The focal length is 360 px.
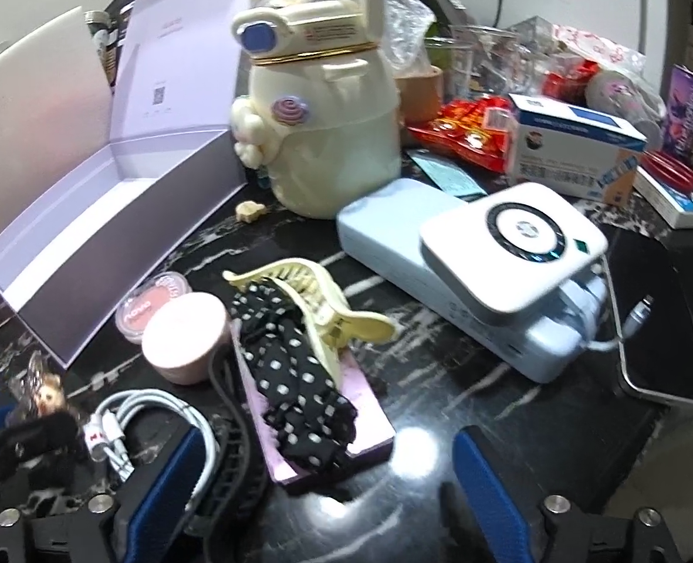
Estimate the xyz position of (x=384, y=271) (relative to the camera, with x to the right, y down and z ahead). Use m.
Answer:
(0.021, -0.006, 0.206)

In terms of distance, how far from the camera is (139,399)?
15.8 centimetres

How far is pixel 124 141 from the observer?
351 mm

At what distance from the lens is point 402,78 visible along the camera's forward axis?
0.281 m

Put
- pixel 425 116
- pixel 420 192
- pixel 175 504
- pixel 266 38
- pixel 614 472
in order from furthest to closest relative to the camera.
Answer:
pixel 425 116
pixel 420 192
pixel 266 38
pixel 614 472
pixel 175 504

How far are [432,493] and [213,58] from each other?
1.184 ft

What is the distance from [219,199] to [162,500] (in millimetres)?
271

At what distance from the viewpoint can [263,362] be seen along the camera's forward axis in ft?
0.441

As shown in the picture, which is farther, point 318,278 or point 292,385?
point 318,278

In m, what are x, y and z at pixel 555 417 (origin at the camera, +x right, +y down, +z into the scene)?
(0.098, 0.060, 0.138)

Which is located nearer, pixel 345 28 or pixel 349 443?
pixel 349 443

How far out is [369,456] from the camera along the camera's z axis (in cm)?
13.8

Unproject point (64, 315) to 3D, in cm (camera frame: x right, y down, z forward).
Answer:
(-18.4, 1.6, 18.4)

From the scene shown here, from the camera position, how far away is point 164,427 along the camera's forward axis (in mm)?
154

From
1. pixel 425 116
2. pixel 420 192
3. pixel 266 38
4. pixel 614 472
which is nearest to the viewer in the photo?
pixel 614 472

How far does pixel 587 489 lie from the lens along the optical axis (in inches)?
4.38

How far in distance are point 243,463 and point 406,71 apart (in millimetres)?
314

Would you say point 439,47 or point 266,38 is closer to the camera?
point 266,38

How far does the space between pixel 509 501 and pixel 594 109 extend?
0.573 meters

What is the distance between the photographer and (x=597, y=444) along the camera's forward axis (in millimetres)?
125

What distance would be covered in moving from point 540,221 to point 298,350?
131 millimetres

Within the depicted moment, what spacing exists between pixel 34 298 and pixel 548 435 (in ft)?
0.952

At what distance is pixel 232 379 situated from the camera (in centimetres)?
16.1
